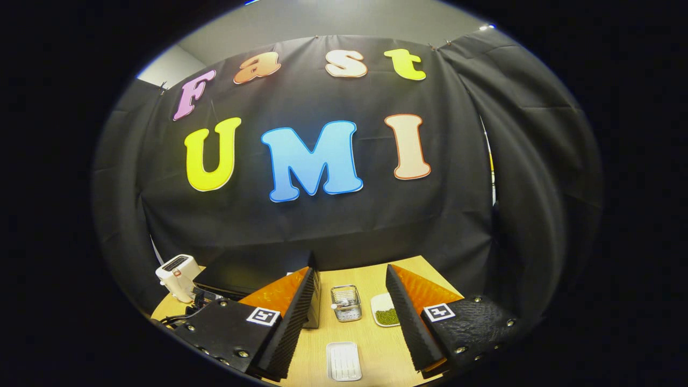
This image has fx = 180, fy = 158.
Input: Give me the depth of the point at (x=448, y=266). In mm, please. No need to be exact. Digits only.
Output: 628
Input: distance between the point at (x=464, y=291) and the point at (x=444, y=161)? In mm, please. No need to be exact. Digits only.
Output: 691
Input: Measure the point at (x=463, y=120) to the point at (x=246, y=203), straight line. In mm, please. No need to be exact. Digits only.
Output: 1021
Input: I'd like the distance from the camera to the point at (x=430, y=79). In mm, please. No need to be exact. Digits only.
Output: 576
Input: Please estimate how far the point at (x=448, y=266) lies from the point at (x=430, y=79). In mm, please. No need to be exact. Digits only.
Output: 1035
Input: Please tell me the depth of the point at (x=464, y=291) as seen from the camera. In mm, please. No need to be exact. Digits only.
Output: 531
